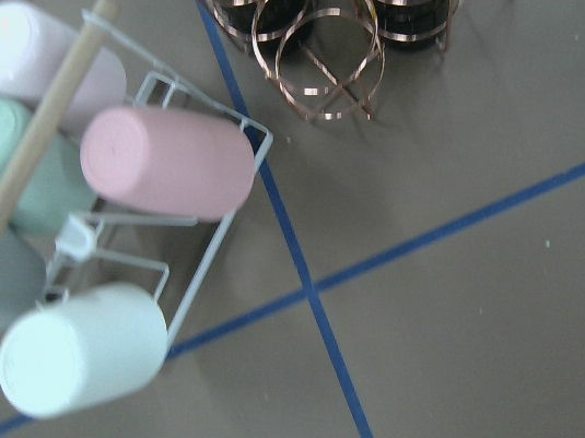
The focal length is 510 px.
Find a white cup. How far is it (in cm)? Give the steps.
Pixel: (85, 351)
Endpoints: (65, 303), (100, 402)
Apparent size = sqrt((100 - 65)**2 + (402 - 303)**2) = 105 px
True size ~ 6.6 cm
Distance = focal length * true size / apparent size = 510 * 6.6 / 105 = 32.1 cm
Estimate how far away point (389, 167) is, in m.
0.44
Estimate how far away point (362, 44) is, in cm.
46.0
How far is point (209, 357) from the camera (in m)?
0.44
